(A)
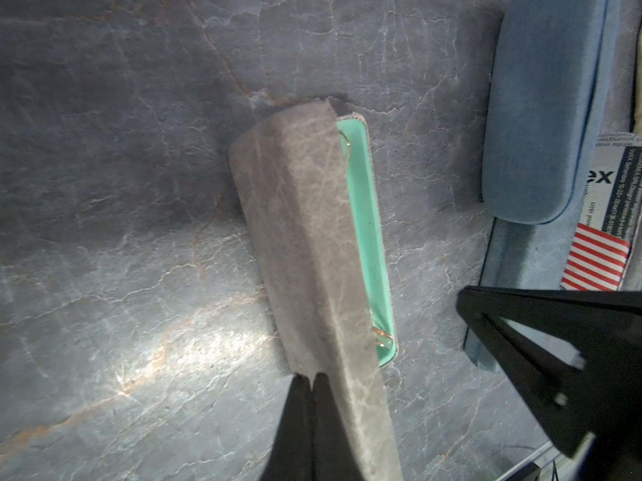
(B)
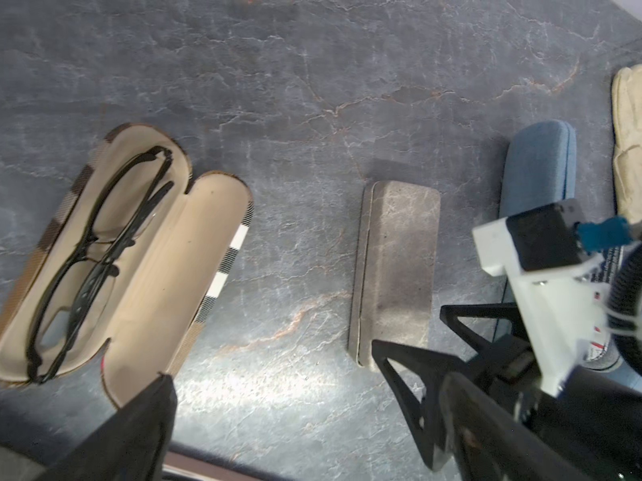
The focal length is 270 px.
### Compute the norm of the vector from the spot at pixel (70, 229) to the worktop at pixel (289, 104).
0.179 metres.

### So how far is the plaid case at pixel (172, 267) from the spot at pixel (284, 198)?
0.103 metres.

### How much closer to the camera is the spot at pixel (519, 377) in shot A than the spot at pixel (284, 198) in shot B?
0.101 metres.

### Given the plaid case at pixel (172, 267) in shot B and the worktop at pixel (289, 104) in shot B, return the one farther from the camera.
The worktop.

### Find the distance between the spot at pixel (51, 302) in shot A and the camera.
0.115 metres.

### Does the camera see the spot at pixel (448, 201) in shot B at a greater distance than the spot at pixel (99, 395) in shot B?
Yes.

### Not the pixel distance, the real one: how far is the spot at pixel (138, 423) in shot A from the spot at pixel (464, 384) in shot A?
0.284 metres.

